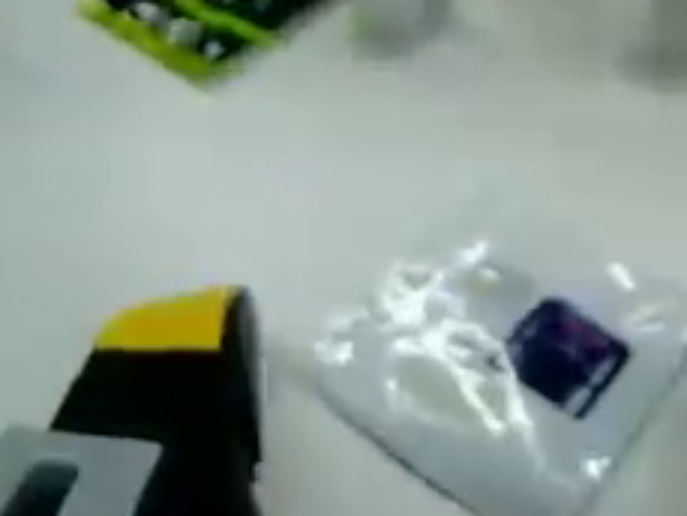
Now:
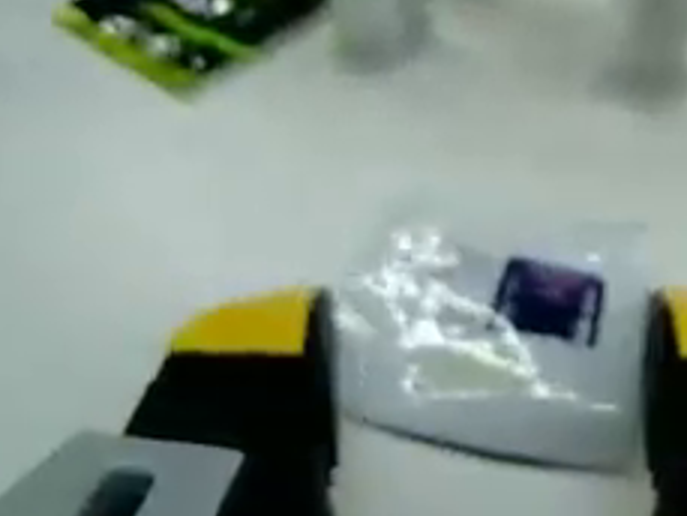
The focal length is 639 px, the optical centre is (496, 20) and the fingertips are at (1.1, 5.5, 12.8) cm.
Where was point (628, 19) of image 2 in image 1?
out of view
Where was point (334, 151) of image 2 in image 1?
[357, 139]
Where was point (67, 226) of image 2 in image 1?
[98, 224]
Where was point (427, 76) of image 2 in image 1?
[448, 56]
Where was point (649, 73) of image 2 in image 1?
[673, 54]
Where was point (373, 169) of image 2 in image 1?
[396, 157]
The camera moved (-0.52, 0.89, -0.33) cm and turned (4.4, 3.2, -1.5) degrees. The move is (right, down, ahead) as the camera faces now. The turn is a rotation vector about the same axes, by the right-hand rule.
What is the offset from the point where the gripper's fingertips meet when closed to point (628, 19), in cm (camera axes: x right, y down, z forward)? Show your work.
Same point in image 1: out of view, so can't triangulate
Depth by eye ≈ 18.6 cm
Right of the camera = (x - centre x) * depth / focal length = (628 - 496) * 18.6 / 639 = 3.8 cm
Down from the camera = (y - centre y) * depth / focal length = (19 - 20) * 18.6 / 639 = 0.0 cm
Offset = (right, down, depth) - fingertips = (3.8, 0.0, 18.6) - (1.1, 5.5, 12.8) = (2.7, -5.5, 5.8) cm
Would closing now pinch that exact spot? no
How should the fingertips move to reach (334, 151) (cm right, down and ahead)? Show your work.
Same point in image 1: (357, 139)
Lens distortion: small
Without the rotation = (357, 139) rotated by (-4.4, -3.2, 1.5) degrees = (312, 188)
Parallax in y = 188 - 151 = 37 px
Pixels from centre = 188 - 20 = 168 px
Depth = (focal length * move down - pixels from centre * move ahead) / parallax = (639 * 0.89 - 168 * (-0.33)) / 37 = (568.71 - (-55.44)) / 37 = 624.15 / 37 = 16.9 cm
Right of the camera ≈ -4.5 cm
Down from the camera ≈ 3.6 cm
Offset = (right, down, depth) - fingertips = (-4.5, 3.6, 16.9) - (1.1, 5.5, 12.8) = (-5.6, -1.9, 4.1) cm
Would closing now pinch that exact spot? no
